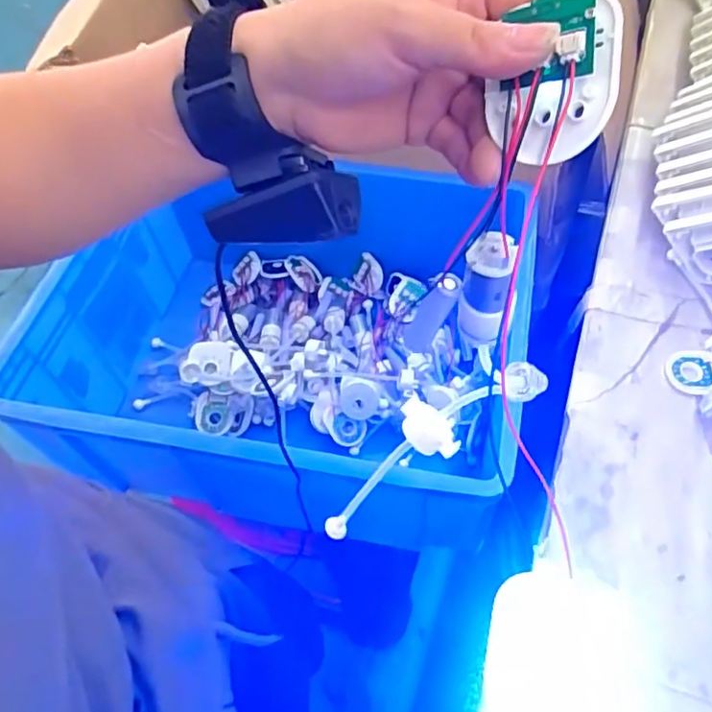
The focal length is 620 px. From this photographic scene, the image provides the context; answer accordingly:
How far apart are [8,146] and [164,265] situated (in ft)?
2.218

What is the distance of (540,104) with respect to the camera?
0.686 ft

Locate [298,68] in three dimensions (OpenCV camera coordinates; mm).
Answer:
(-21, -106, 226)

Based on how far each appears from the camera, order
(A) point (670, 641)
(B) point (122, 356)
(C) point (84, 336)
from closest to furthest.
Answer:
(A) point (670, 641)
(C) point (84, 336)
(B) point (122, 356)

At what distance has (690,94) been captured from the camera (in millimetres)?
726

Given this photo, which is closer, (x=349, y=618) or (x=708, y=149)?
(x=708, y=149)

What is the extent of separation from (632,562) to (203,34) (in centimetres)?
50.3

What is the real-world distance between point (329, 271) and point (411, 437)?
2.040 ft

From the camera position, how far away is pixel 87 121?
26.6cm

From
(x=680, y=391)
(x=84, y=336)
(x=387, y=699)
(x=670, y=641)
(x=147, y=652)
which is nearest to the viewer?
(x=147, y=652)

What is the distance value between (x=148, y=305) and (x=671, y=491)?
0.709 m

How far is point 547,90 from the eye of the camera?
206 millimetres

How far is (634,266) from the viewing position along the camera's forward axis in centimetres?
67.4

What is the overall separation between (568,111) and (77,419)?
1.799 ft

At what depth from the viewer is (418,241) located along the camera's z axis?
869mm

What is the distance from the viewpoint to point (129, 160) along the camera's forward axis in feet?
0.892

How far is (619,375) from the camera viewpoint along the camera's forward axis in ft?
1.979

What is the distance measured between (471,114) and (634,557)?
42.9 cm

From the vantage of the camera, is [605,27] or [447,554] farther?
[447,554]

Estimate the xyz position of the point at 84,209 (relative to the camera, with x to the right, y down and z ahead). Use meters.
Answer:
(-0.124, -0.067, 0.292)

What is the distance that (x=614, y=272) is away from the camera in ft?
2.192

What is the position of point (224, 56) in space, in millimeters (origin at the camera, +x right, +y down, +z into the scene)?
(-49, -113, 233)

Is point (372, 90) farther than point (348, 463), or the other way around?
point (348, 463)
